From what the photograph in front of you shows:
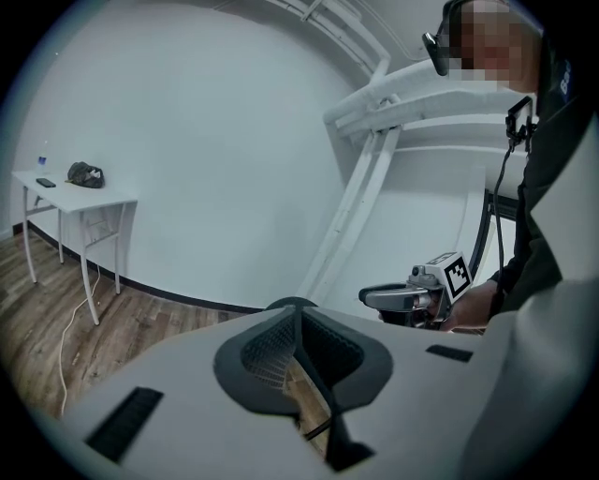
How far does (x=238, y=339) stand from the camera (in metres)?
0.06

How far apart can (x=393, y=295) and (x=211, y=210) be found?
1.14 metres

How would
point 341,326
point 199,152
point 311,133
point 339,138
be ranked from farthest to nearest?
1. point 339,138
2. point 311,133
3. point 199,152
4. point 341,326

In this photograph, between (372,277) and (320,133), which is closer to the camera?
(372,277)

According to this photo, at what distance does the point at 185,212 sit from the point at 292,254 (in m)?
0.97

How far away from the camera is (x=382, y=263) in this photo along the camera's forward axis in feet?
2.81

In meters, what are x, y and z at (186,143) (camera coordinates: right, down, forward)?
(-0.788, -0.672, 0.715)

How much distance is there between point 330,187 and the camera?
133.3 cm

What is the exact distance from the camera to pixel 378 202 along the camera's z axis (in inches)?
40.16

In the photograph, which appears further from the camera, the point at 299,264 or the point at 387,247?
the point at 299,264

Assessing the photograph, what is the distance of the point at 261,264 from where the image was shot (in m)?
1.25

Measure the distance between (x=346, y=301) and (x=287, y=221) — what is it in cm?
81.2

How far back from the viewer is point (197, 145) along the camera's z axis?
2.483 ft

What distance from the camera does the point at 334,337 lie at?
0.237 ft

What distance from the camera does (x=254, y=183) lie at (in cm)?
102.1

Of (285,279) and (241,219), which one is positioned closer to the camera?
(241,219)

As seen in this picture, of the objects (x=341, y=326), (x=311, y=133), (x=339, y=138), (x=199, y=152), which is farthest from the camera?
(x=339, y=138)

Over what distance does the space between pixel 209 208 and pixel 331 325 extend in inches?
44.42

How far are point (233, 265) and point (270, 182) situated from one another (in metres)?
0.76

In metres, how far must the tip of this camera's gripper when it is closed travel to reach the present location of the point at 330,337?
0.04

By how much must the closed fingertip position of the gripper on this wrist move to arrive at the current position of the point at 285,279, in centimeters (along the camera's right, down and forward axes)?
(-14.7, 35.6, 130.1)

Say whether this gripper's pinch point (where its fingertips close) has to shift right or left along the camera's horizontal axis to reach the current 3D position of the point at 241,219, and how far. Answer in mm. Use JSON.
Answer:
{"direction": "left", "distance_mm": 461}

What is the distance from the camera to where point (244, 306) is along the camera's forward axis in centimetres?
128.4

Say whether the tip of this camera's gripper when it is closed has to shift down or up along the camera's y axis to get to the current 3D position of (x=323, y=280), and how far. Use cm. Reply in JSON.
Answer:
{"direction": "down", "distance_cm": 23.4}

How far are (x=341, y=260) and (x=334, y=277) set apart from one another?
0.13 metres

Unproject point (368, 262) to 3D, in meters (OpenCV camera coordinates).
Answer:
(0.491, 0.164, 0.943)

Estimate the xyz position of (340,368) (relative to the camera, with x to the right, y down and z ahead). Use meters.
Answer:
(0.024, 0.076, 0.064)
